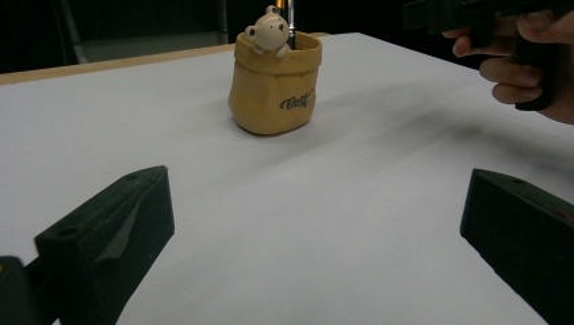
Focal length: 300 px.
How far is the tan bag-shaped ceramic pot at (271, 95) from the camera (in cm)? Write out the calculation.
Real span ~ 7.5 cm
Opposite edges: (232, 77), (314, 87)
Apparent span = sqrt((314 - 232)**2 + (87 - 77)**2) = 83 px
Depth = focal length * real span / apparent span = 300 * 7.5 / 83 = 27.1 cm
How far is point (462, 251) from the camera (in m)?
0.187
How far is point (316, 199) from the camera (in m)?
0.214
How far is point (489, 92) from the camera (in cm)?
41.5
